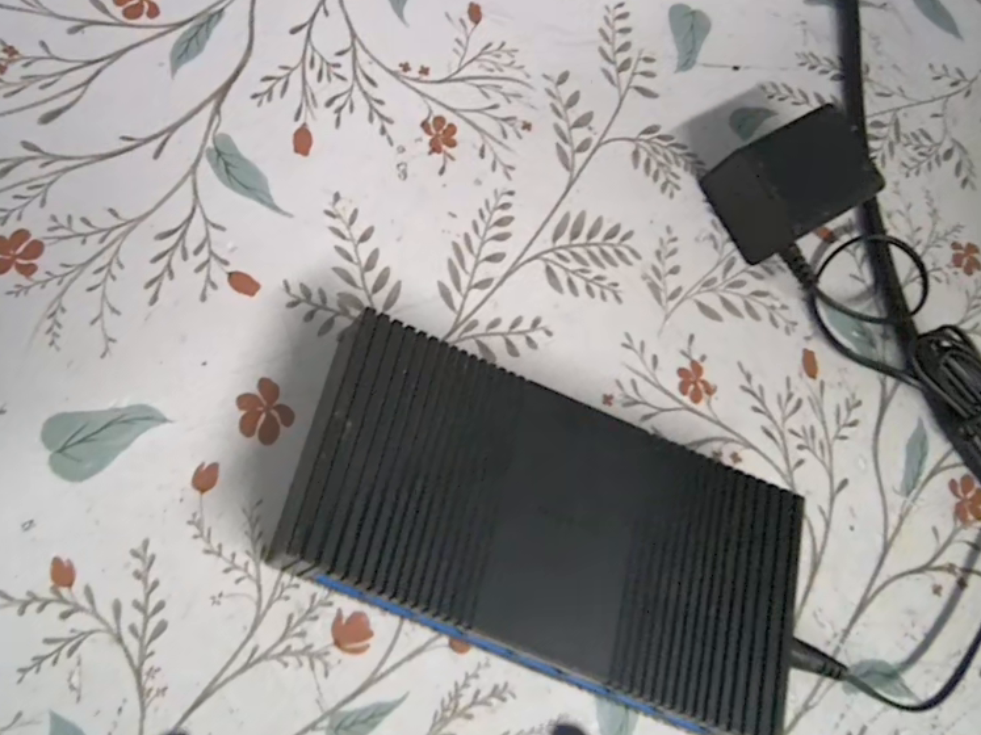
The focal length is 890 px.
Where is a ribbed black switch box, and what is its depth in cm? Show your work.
Location: (485, 507)
Edges: (312, 432), (791, 623)
Span in pixels = sqrt((791 - 312)^2 + (623 - 432)^2) = 516 px
True span ≈ 14.1 cm
Distance = focal length * true span / span in pixels = 890 * 14.1 / 516 = 24.3 cm
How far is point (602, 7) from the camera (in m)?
0.338
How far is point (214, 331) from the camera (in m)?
0.257
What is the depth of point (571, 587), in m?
0.232
